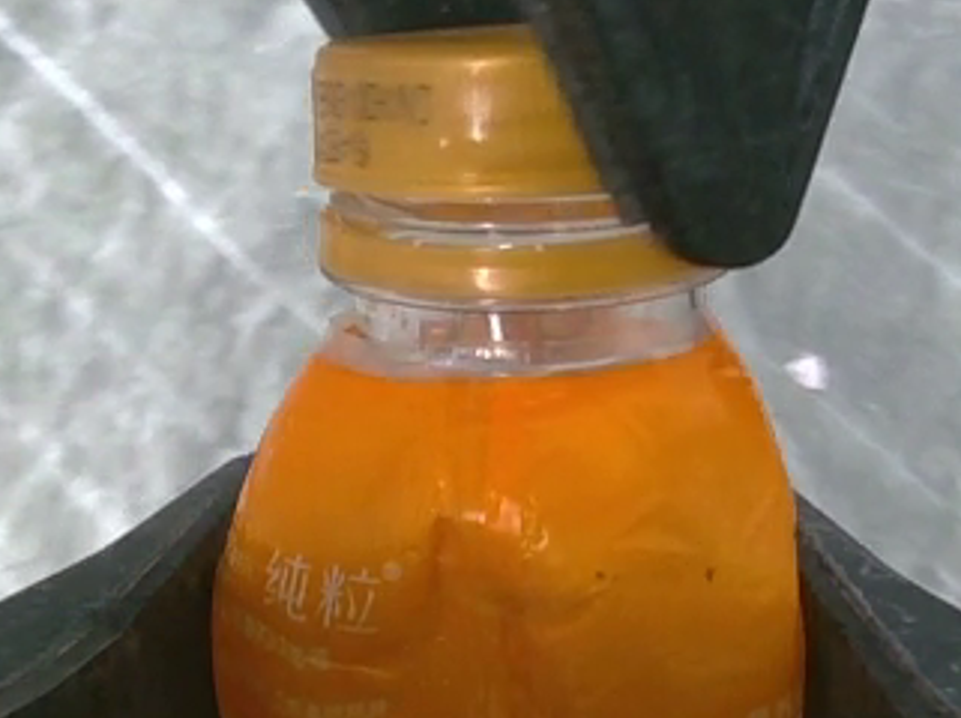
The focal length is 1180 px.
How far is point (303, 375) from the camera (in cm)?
11.2
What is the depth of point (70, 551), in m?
0.307
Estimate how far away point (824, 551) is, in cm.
11.3
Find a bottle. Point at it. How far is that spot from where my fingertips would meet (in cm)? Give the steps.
Where the fingertips would meet: at (521, 500), depth: about 14.9 cm
Bottle: at (507, 635), depth: about 9.7 cm
Ahead = object depth - fingertip depth = 9.7 - 14.9 = -5.2 cm
Right of the fingertips: about 0.1 cm
Down from the fingertips: about 0.5 cm
Straight-line distance = sqrt(ahead^2 + right^2 + down^2) = sqrt((-5.2)^2 + 0.1^2 + 0.5^2) = 5.2 cm
